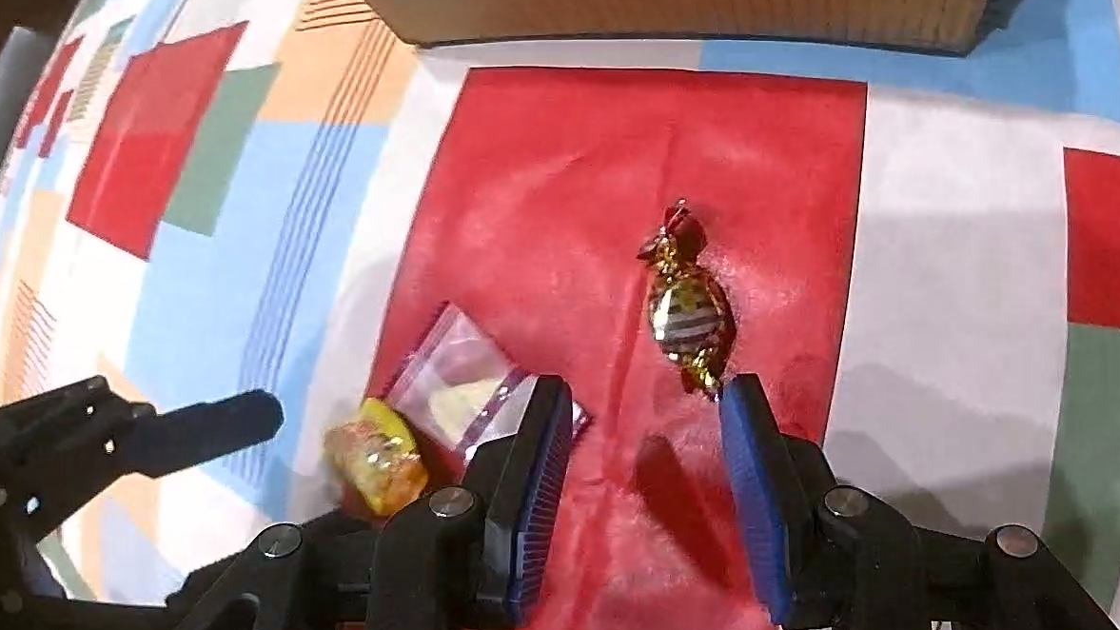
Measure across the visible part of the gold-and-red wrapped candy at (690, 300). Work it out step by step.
Actual size ≈ 2.3 cm
Opposite edges: (647, 316), (724, 288)
Apparent size = √((724 − 647)² + (316 − 288)²) = 82 px
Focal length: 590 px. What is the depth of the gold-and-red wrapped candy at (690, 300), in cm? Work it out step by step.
Depth = focal length × actual size / apparent size = 590 × 2.3 / 82 = 16.5 cm
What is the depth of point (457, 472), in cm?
17.2
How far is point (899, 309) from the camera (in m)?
0.16
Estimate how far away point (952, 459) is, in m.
0.14
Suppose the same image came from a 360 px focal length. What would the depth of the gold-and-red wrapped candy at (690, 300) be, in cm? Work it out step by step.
Depth = focal length × actual size / apparent size = 360 × 2.3 / 82 = 10.1 cm
